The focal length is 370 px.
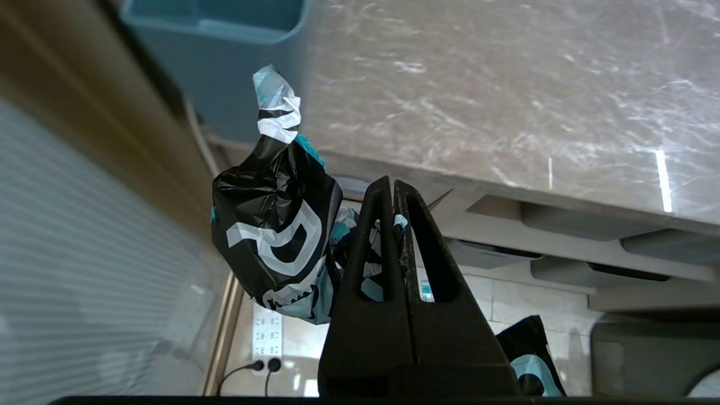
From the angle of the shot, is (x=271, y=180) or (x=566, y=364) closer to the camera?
(x=271, y=180)

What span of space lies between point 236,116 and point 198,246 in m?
0.485

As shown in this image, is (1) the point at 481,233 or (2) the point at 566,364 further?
(2) the point at 566,364

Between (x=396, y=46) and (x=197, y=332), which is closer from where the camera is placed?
(x=396, y=46)

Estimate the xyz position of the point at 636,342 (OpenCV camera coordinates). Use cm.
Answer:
(83.3, 40.8, 109.2)

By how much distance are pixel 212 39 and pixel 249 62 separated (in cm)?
2.9

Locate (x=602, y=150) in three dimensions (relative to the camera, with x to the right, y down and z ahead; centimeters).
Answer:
(31.5, -7.3, 47.2)

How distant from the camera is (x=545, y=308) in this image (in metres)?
1.292

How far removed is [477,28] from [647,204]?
31.9 cm

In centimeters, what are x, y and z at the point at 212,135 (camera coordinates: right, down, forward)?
(-15.3, -7.5, 38.7)

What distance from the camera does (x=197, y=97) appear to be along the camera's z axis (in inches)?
12.11

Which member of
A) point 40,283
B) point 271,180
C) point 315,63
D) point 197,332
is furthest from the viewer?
point 197,332

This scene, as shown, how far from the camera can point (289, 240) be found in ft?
0.398

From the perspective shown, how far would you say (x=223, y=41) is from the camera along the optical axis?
24.1 cm

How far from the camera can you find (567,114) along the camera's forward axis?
48.4cm

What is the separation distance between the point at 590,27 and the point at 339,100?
403 mm

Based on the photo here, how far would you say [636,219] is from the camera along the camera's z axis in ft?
1.555

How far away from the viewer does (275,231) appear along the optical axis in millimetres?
121

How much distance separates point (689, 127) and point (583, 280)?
30.07 inches

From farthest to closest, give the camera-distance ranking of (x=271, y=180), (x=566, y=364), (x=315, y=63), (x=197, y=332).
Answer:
(x=566, y=364) > (x=197, y=332) > (x=315, y=63) > (x=271, y=180)

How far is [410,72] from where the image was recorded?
0.473m

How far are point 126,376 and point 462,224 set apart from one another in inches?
28.07

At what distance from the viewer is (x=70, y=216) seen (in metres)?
0.370
